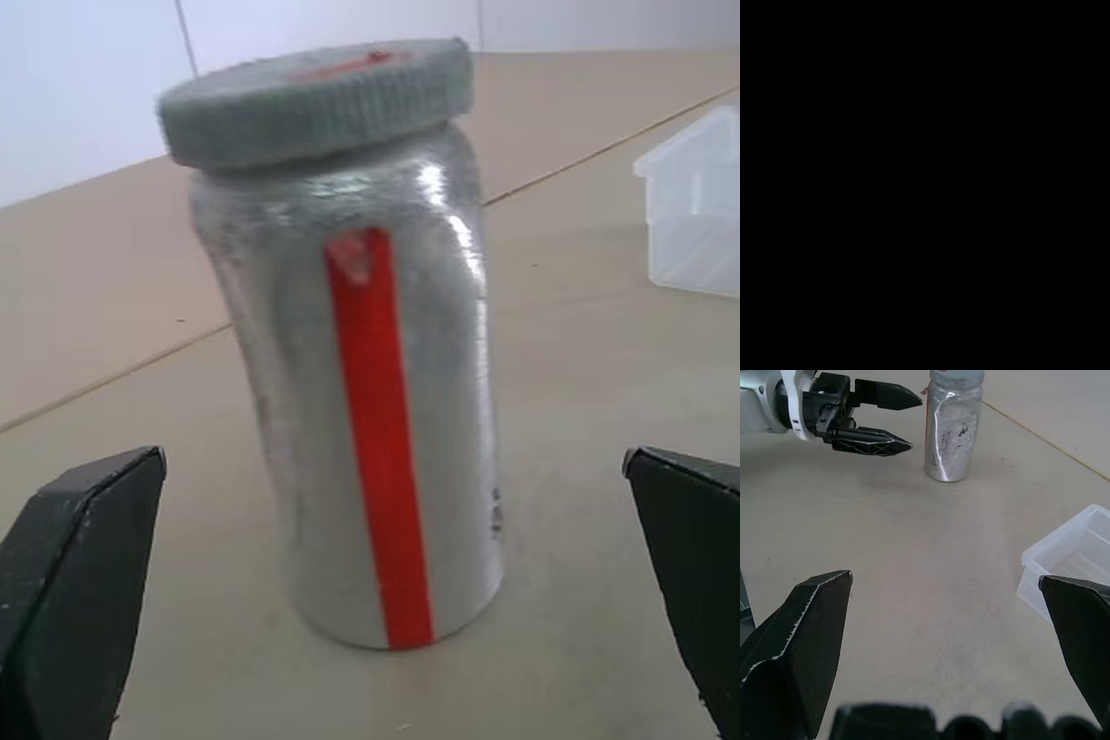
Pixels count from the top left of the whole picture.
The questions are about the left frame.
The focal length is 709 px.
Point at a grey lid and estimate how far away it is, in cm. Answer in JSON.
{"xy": [315, 104], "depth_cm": 9.8}
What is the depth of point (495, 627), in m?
0.154
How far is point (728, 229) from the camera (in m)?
0.253
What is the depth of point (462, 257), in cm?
11.7
